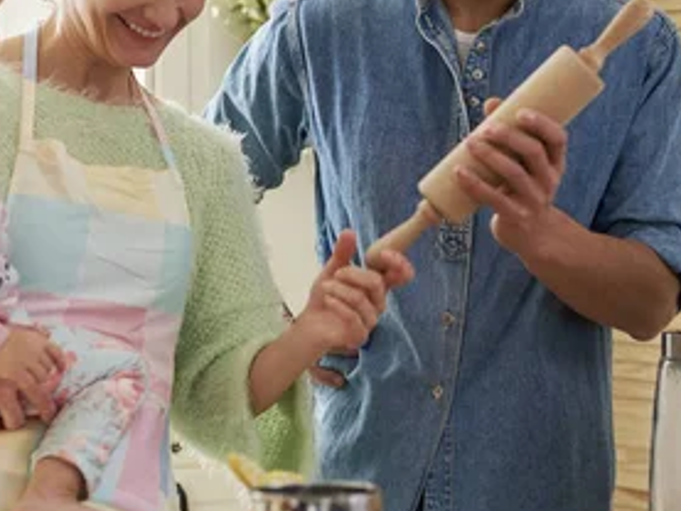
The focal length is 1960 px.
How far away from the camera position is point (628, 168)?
7.72ft

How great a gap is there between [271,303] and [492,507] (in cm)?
46

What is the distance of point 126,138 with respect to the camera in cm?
203

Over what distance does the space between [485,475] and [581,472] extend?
0.13 meters

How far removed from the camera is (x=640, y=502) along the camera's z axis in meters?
4.50

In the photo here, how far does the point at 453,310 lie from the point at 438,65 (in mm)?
308

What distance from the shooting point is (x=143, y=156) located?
6.66ft

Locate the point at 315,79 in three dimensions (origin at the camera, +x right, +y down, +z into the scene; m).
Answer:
(-0.03, -0.22, 2.47)

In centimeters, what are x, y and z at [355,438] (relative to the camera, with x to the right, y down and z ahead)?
(2, 22, 238)

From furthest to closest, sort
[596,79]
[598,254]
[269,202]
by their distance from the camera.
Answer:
1. [269,202]
2. [598,254]
3. [596,79]

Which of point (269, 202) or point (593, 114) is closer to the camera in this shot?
point (593, 114)

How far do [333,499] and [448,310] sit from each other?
996mm

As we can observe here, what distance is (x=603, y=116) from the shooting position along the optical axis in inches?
92.2

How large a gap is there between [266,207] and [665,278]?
2.23m

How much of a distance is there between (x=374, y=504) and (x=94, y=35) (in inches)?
30.7

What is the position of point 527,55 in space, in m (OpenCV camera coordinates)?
(0.23, -0.24, 2.37)

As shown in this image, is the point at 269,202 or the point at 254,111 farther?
the point at 269,202

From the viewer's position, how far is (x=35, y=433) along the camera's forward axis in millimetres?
1930

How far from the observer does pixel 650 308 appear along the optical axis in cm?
227

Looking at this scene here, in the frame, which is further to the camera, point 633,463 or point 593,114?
point 633,463

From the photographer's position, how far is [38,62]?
2044 millimetres

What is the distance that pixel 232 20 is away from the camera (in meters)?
4.33

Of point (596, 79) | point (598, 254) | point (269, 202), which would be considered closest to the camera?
point (596, 79)
